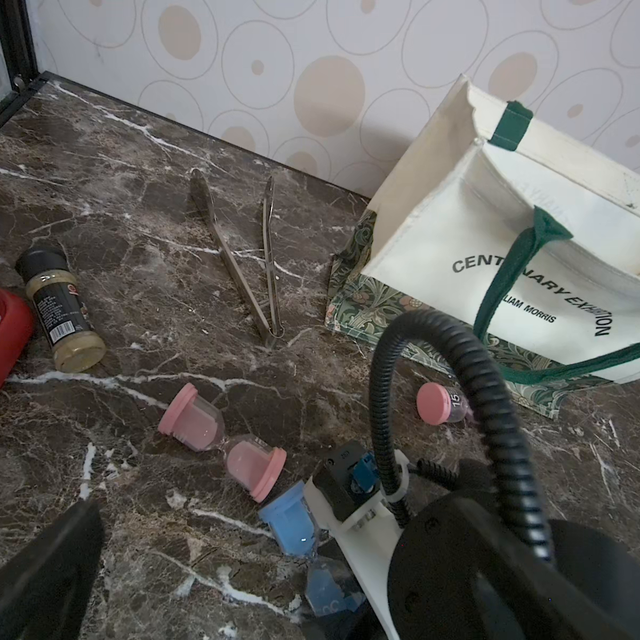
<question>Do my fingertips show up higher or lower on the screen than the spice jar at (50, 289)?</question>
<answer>In the 2D image, the fingertips appear lower than the spice jar at (50, 289).</answer>
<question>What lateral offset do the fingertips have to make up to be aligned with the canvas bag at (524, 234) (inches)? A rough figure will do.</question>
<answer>7 inches to the right.</answer>
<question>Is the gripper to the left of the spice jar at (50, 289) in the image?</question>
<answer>No</answer>
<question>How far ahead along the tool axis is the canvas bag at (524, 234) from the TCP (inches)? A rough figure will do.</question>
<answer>The canvas bag at (524, 234) is 8 inches ahead.</answer>
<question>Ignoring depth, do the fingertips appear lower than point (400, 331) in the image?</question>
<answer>Yes.</answer>
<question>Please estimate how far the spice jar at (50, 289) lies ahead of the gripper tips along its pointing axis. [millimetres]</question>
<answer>220 millimetres.</answer>
